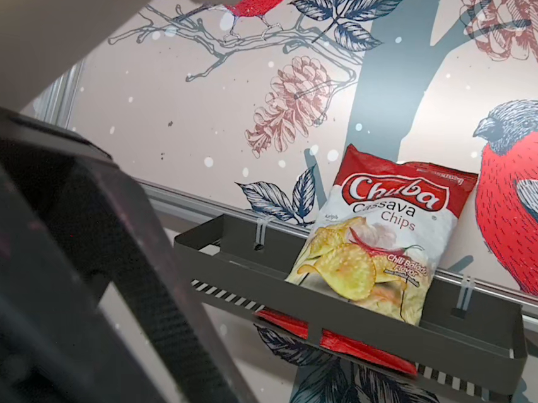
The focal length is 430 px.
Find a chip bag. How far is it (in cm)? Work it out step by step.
Pixel: (393, 209)
Endpoints: (324, 204), (442, 253)
Span in pixels = sqrt((442 - 324)**2 + (253 - 204)**2) = 128 px
Actual span ~ 16.0 cm
Distance = focal length * actual span / span in pixels = 430 * 16.0 / 128 = 53.8 cm
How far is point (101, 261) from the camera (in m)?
0.089
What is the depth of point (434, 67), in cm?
61.0
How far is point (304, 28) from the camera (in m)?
0.677
